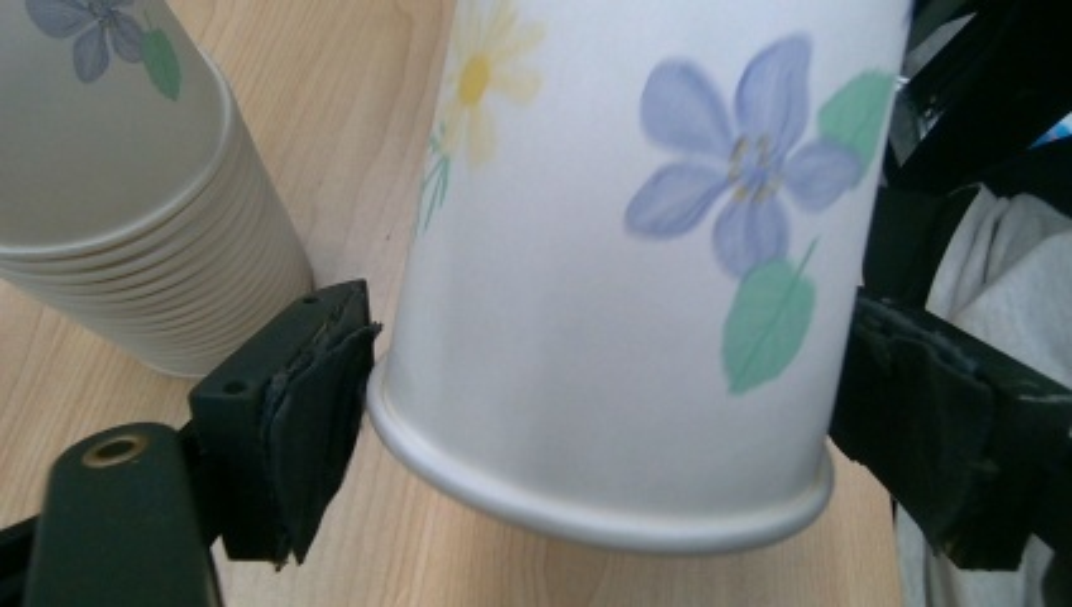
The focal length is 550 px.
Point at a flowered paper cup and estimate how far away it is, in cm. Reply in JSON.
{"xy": [600, 388], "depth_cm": 6.0}
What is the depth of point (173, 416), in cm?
19.6
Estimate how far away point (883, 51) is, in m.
0.062
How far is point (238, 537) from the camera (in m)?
0.069
